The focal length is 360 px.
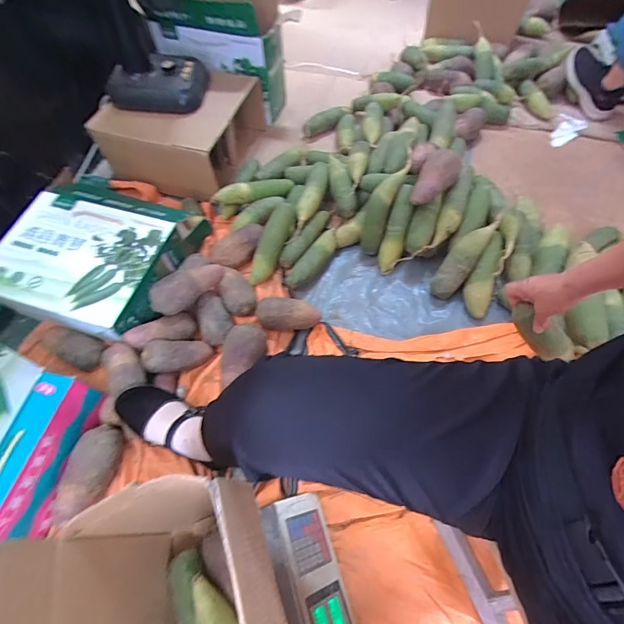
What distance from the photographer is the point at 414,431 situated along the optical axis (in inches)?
12.72

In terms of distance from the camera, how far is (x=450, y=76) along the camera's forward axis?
1.23 m

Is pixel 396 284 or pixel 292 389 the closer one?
pixel 292 389

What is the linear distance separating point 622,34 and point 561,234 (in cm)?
83.2

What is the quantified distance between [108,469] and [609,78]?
1680 millimetres

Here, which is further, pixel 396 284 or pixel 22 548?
pixel 396 284

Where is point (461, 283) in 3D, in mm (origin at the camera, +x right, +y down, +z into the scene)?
(339, -64, 808)

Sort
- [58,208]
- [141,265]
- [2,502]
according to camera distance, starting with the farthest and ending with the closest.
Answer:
[58,208]
[141,265]
[2,502]

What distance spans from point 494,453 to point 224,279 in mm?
632

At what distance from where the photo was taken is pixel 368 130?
3.385 feet

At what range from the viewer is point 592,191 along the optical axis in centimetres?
103.1

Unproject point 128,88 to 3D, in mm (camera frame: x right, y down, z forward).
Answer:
(-485, -592, 944)

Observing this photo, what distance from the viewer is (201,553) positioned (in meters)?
0.48

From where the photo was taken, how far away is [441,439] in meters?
0.33

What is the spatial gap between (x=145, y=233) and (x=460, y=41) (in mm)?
1433

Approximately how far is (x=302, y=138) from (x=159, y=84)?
1.463 ft

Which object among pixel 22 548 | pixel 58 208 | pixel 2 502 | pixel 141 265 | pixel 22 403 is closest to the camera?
pixel 22 548

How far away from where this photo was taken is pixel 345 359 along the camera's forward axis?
0.36 m

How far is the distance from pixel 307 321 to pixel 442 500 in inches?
19.11

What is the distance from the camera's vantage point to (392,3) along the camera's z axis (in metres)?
1.76

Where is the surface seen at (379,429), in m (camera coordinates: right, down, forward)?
(0.060, 0.104, 0.315)

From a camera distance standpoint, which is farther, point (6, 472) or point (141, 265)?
point (141, 265)

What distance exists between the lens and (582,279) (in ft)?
1.56
